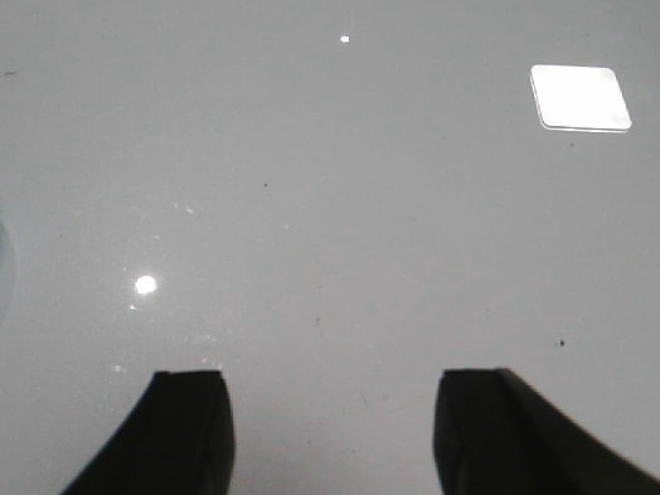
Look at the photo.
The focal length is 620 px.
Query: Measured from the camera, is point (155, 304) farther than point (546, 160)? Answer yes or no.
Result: no
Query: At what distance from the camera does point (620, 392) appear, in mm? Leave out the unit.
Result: 372
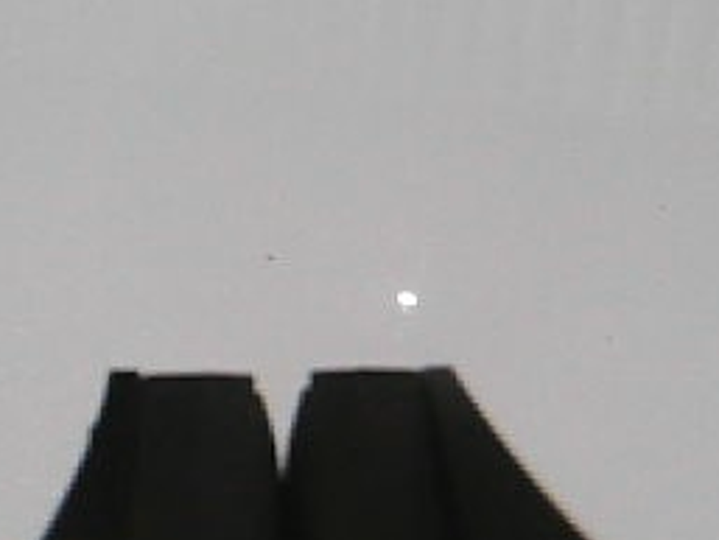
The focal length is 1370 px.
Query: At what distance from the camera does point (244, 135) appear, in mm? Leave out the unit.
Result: 524
